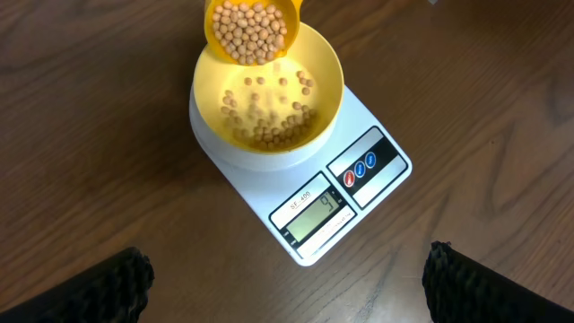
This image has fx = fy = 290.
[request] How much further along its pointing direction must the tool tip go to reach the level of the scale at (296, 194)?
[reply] Roughly 16.3 centimeters
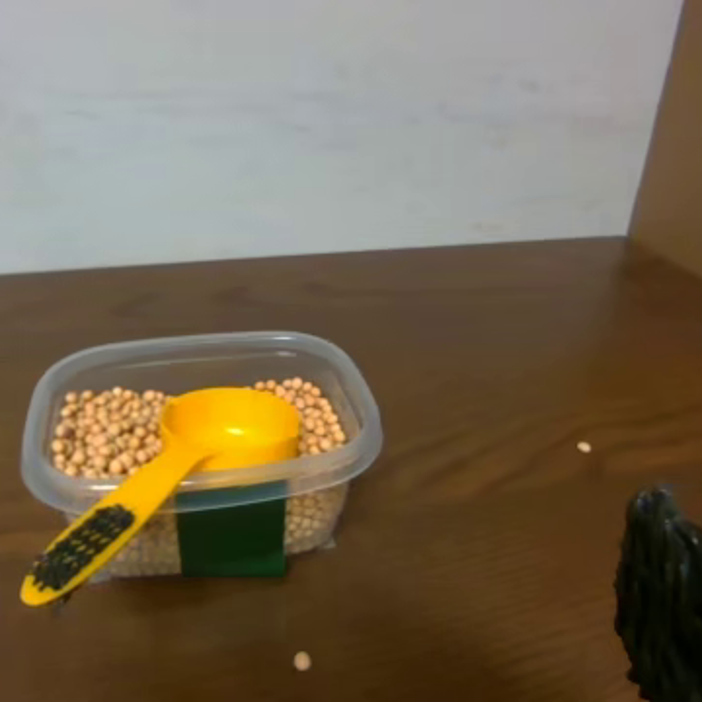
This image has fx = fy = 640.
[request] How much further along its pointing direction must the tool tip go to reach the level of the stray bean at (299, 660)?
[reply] Roughly 11.4 centimeters
